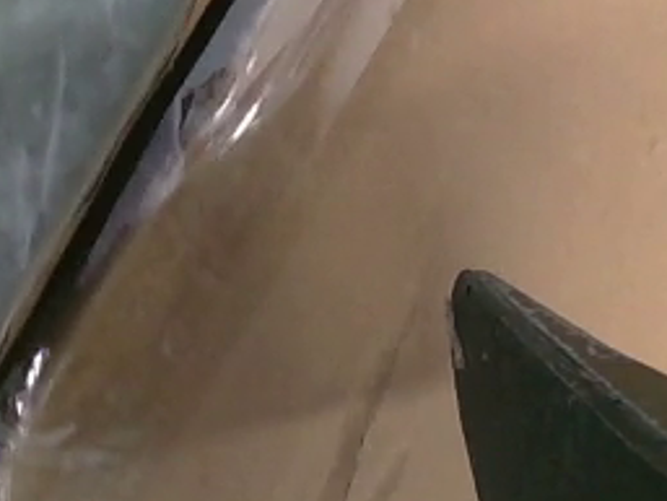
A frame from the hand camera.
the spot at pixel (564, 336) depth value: 118 millimeters
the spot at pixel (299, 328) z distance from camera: 167 millimeters
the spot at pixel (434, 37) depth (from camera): 163 millimeters
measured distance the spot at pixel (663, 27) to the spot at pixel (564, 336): 80 millimeters
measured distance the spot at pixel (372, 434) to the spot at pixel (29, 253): 86 millimeters
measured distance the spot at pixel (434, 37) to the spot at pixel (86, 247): 64 millimeters
